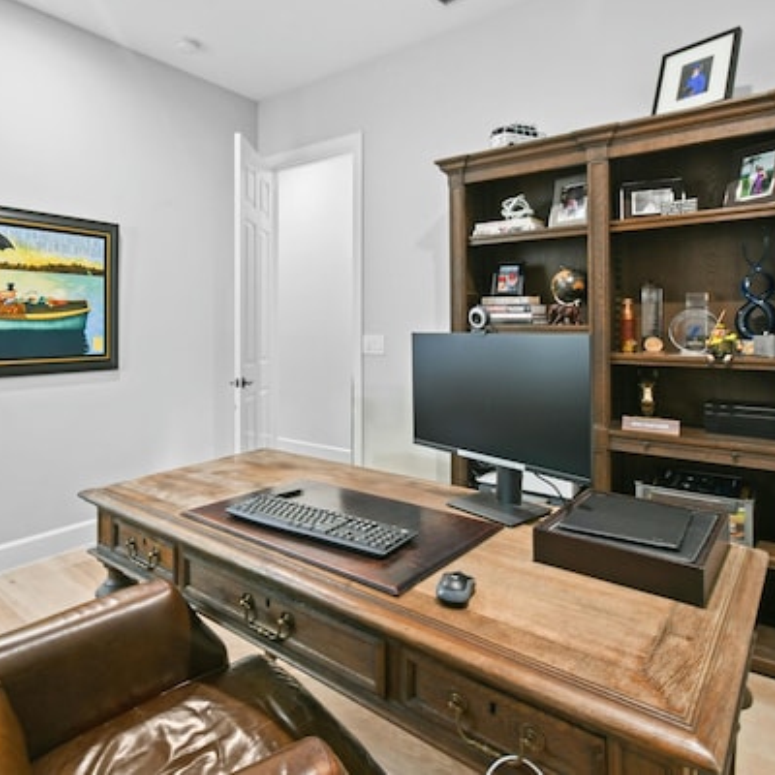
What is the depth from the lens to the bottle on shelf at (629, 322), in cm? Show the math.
Edge pixels: (628, 297), (628, 353)
True span across the line of sight: about 23.2 cm
Span in pixels = 353 - 297 = 56 px
Focal length: about 610 px
Distance from the camera = focal length * true span / span in pixels = 610 * 23.2 / 56 = 252.7 cm
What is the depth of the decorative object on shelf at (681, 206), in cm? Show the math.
Edge pixels: (660, 207), (698, 205)
True span across the line of sight: about 14.5 cm
Span in pixels = sqrt((698 - 660)^2 + (207 - 205)^2) = 38 px
Distance from the camera = focal length * true span / span in pixels = 610 * 14.5 / 38 = 232.8 cm
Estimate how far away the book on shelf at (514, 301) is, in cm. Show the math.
Edge pixels: (480, 301), (540, 301)
True span across the line of sight: about 27.7 cm
Span in pixels = 540 - 480 = 60 px
Distance from the camera = focal length * true span / span in pixels = 610 * 27.7 / 60 = 281.6 cm
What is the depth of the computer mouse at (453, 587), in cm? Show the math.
Edge pixels: (435, 589), (475, 589)
True span across the line of sight: about 7.1 cm
Span in pixels = 475 - 435 = 40 px
Distance from the camera = focal length * true span / span in pixels = 610 * 7.1 / 40 = 108.3 cm
